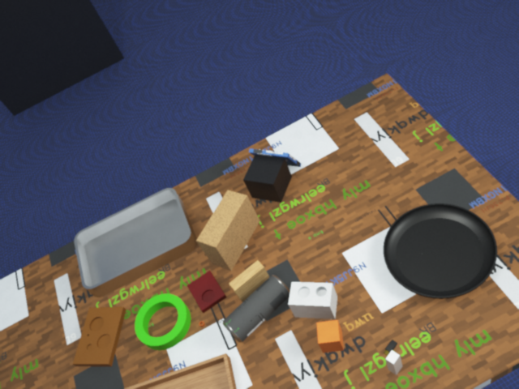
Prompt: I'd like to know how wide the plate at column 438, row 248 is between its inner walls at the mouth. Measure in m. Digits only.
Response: 0.19

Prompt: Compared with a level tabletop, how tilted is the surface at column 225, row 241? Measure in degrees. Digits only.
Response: 90

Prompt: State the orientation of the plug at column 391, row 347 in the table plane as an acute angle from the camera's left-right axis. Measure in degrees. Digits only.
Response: 48

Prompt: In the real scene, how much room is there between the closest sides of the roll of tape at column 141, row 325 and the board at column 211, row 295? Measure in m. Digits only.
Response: 0.02

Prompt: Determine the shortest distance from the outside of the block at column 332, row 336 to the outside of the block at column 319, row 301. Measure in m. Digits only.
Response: 0.02

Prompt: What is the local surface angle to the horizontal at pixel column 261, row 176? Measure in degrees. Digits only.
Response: 0

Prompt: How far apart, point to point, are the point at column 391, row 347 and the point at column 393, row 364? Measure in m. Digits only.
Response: 0.07

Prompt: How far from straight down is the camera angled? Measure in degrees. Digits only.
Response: 40

